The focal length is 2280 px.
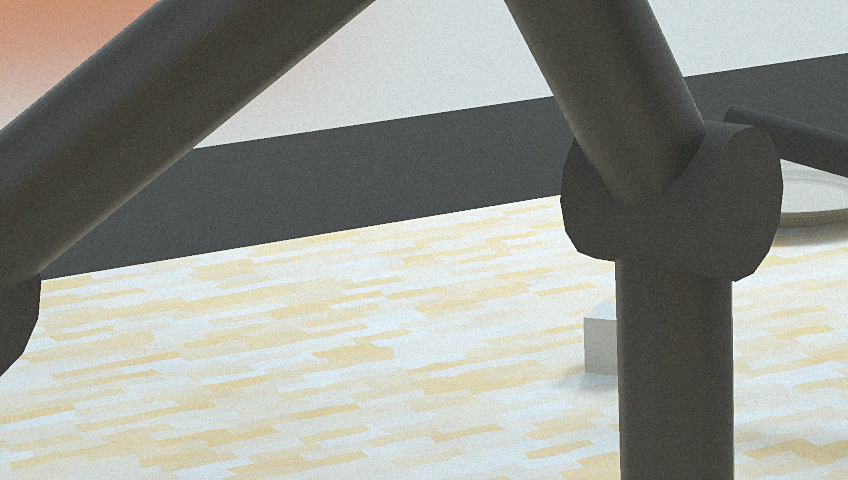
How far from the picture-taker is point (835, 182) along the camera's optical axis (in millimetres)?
1612

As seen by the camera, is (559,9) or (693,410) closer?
(559,9)

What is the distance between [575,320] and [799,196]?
0.30m

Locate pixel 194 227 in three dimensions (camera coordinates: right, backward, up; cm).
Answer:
(-51.1, -507.9, 2.8)

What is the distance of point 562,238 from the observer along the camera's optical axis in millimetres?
1532

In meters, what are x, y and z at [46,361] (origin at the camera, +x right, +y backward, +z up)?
(-0.221, -1.335, -0.071)

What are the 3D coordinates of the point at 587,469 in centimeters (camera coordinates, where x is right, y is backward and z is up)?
(8.1, -113.2, -11.4)

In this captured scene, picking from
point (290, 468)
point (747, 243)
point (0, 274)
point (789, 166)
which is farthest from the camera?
point (789, 166)

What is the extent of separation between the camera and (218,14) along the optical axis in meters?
0.79

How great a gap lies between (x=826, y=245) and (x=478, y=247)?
22.9 cm

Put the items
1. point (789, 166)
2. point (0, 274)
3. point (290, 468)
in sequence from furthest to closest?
point (789, 166)
point (290, 468)
point (0, 274)

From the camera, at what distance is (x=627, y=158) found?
34.99 inches

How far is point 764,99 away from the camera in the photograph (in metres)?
6.03

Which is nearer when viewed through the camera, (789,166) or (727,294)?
(727,294)

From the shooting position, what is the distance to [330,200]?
5.25 metres

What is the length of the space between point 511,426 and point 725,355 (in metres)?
0.27

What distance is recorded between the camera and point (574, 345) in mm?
1316

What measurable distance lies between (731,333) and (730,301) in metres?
0.01

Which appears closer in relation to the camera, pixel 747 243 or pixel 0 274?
pixel 0 274

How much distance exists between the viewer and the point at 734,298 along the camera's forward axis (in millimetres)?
1387

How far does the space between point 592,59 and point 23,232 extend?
0.720 feet

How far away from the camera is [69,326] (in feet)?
4.58

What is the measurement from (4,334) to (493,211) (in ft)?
2.66
